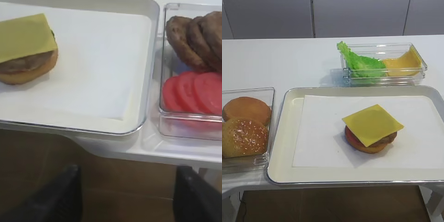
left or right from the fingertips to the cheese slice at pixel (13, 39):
Left.
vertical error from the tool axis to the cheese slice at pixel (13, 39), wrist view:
43 mm up.
